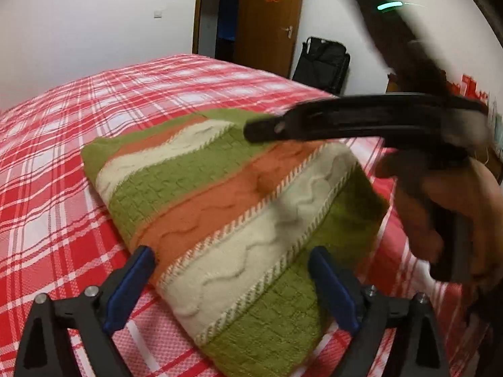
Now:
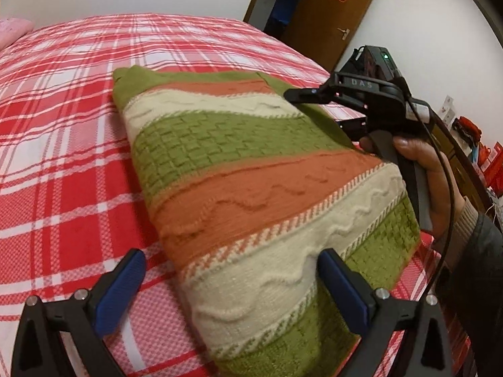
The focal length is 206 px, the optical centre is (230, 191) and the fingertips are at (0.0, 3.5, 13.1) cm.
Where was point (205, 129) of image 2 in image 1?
[147, 183]
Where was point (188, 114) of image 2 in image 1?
[134, 175]
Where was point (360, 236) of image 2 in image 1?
[313, 221]
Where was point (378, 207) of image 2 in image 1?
[323, 192]
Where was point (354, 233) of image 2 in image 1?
[303, 221]
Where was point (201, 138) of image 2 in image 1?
[145, 192]
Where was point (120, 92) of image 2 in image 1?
[87, 170]
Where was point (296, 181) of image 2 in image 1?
[226, 197]
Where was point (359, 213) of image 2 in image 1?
[301, 203]
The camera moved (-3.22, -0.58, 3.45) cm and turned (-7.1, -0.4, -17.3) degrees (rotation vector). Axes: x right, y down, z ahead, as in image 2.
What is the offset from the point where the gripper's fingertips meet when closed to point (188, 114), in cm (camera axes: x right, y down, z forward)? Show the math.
Match in image 1: (134, 175)
Lens distortion: too large to triangulate
Estimated depth ≈ 12.4 cm
Right of the camera ≈ -2.7 cm
Down from the camera ≈ -4.9 cm
Offset = (right, down, depth) - fingertips = (-2.7, -4.9, 12.4) - (0.0, 3.5, 13.1) = (-2.7, -8.4, -0.7) cm
Is that point where the fingertips would close? no
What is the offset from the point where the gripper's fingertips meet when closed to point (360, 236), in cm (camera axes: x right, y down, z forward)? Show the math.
Match in image 1: (313, 221)
Lens distortion: too large to triangulate
Estimated depth ≈ 11.5 cm
Right of the camera ≈ 8.6 cm
Down from the camera ≈ 3.0 cm
Offset = (right, down, depth) - fingertips = (8.6, 3.0, 11.5) - (0.0, 3.5, 13.1) = (8.6, -0.5, -1.6) cm
Is that point where the fingertips would close? no
